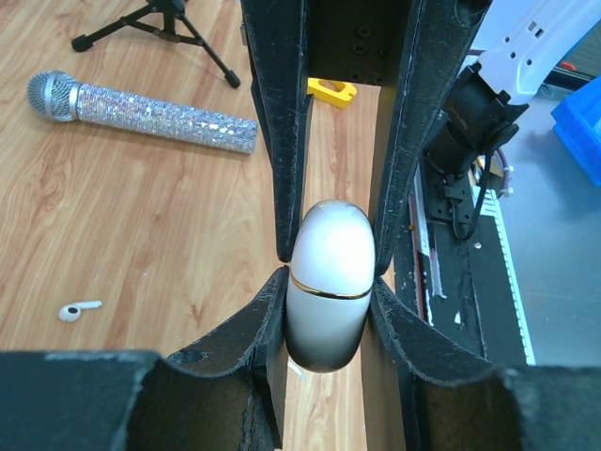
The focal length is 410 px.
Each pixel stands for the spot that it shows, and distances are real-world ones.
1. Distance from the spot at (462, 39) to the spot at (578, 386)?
94 millimeters
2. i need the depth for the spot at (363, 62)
153 millimeters
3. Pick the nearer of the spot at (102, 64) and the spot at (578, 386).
The spot at (578, 386)
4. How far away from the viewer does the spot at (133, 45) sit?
544 millimeters
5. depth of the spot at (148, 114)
447 millimeters
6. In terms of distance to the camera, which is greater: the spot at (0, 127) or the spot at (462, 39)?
The spot at (0, 127)
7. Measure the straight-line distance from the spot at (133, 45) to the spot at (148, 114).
160 millimeters
